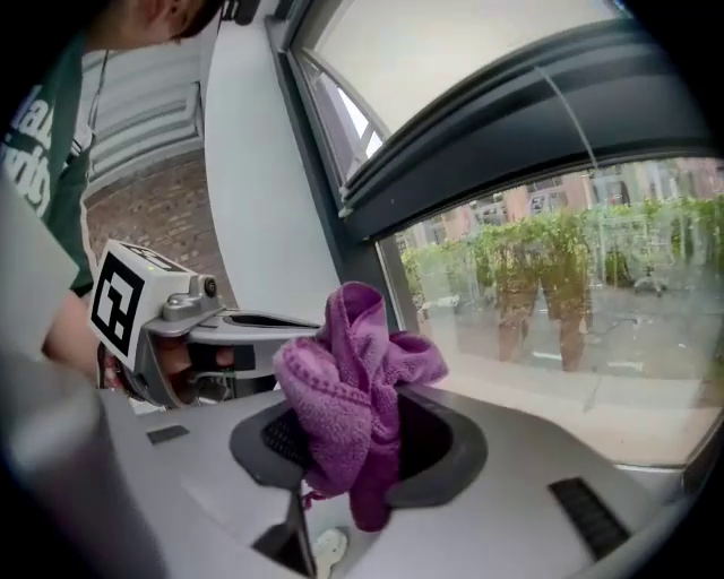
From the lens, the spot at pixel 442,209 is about twenty-three centimetres away.
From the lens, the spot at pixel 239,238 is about thirty centimetres away.
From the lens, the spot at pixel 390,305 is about forty-eight centimetres away.
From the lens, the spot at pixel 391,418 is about seven centimetres away.
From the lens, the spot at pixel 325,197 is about thirty-six centimetres away.
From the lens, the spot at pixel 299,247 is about thirty-seven centimetres away.
